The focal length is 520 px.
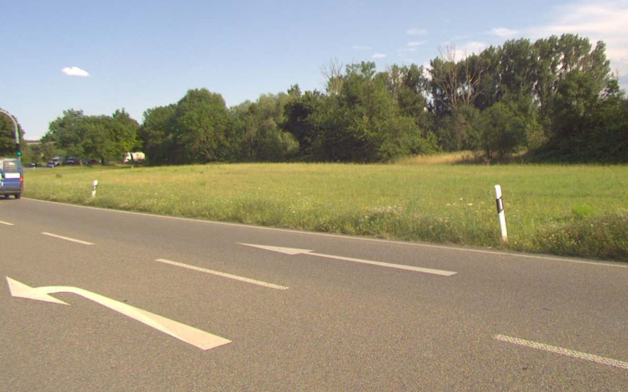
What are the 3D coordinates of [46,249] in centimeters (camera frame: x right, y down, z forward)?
(-507, 97, 1059)

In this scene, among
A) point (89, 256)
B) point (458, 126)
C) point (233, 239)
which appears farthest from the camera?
point (458, 126)

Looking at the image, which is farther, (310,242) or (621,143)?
(621,143)

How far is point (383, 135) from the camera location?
65.7 m

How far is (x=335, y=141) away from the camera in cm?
7082

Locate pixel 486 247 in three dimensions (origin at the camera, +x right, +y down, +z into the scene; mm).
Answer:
(2969, 860, 8768)

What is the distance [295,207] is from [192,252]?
6.06 metres

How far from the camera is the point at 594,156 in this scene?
3960 centimetres

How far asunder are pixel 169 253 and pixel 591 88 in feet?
136

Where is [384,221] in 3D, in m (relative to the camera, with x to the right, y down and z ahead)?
(1.51, 0.53, 11.03)

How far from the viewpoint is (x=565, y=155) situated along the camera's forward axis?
140ft

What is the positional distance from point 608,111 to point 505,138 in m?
9.75

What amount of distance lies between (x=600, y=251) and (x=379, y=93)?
61.7 metres

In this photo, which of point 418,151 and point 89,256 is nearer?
point 89,256

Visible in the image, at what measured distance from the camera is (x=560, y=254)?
25.8ft

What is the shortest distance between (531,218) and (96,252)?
8.70 meters

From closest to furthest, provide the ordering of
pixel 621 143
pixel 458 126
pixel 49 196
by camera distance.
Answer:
1. pixel 49 196
2. pixel 621 143
3. pixel 458 126

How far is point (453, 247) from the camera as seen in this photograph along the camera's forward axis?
8.98 m

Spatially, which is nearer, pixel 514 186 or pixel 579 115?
pixel 514 186

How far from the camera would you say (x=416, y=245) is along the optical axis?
30.7 feet

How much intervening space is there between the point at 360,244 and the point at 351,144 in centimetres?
5930

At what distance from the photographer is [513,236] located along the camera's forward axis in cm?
854

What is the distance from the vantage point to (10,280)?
25.0ft
